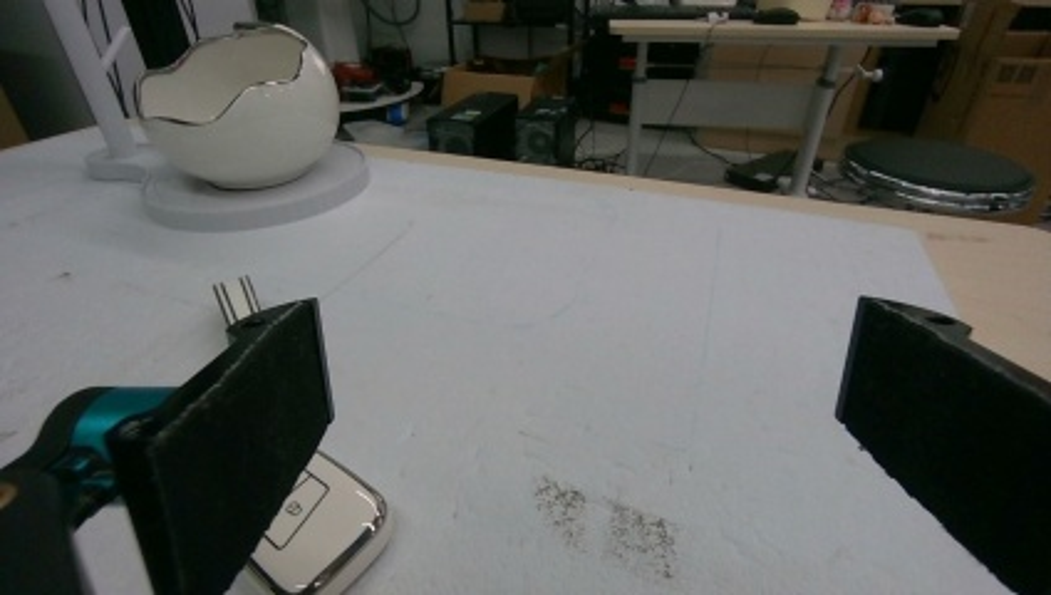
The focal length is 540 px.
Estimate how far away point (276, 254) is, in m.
0.341
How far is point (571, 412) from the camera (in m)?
0.223
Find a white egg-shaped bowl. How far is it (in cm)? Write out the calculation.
Location: (239, 105)
Endpoints: (163, 152), (327, 70)
Size in the image = √((327 − 163)² + (152 − 70)²) = 183 px
Real size ≈ 12.5 cm
Depth = focal length × real size ÷ size in the image = 540 × 12.5 ÷ 183 = 36.9 cm
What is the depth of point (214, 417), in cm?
6.1
